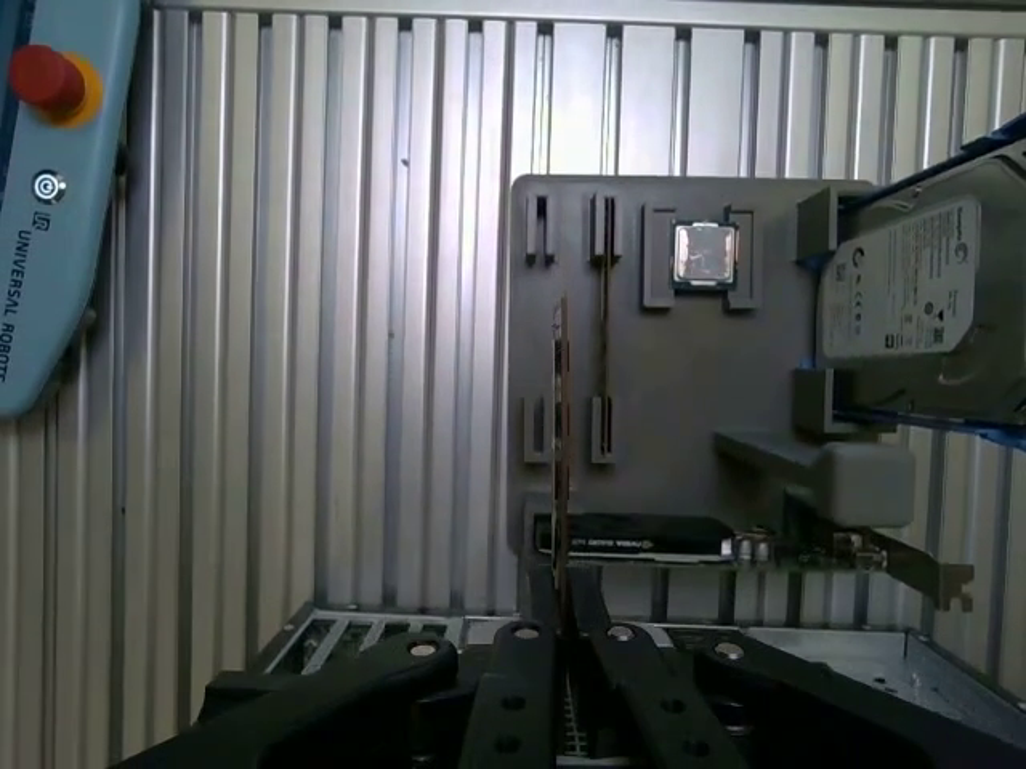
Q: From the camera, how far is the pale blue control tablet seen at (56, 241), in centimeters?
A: 31.8cm
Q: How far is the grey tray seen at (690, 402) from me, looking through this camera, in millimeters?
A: 354mm
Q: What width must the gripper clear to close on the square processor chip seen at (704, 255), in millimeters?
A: 34mm
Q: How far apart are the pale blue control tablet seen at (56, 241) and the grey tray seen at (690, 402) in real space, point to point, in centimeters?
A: 34.3cm
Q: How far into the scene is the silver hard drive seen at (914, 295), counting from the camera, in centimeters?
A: 26.8cm
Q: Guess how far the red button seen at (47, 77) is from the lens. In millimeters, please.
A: 295mm
